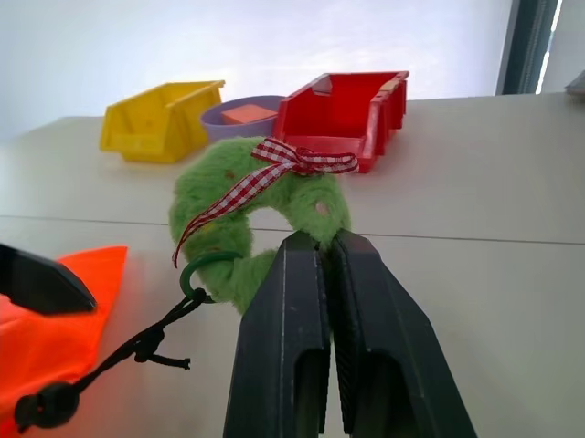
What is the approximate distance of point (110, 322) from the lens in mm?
259

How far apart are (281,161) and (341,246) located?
37mm

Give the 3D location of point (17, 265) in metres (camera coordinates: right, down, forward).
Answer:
(-0.141, 0.024, 0.185)

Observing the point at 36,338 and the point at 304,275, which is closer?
the point at 304,275

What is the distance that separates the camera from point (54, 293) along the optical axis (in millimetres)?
180

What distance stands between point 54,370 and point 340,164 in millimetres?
220

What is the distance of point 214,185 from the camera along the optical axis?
0.119m

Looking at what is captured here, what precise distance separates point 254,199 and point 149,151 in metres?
0.428

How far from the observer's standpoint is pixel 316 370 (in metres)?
0.060

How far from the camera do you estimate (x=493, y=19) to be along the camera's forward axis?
2.561 ft

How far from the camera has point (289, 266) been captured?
73mm

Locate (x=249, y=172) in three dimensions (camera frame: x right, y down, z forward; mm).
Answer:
(-13, -15, 117)

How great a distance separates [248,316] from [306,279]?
0.042ft

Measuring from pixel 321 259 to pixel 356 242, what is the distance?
0.010 m

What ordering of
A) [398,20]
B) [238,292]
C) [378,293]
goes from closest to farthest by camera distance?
[378,293]
[238,292]
[398,20]

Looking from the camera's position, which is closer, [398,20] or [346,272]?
[346,272]

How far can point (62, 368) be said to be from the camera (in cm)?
21.7

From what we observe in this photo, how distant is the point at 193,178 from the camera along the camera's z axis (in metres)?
0.122

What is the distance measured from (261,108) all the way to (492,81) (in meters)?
0.655

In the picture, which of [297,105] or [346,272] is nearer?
[346,272]

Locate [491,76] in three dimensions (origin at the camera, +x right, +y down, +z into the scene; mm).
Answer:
(478, -338, 842)

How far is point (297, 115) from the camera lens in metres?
0.461

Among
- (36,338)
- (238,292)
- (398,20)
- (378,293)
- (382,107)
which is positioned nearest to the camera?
(378,293)
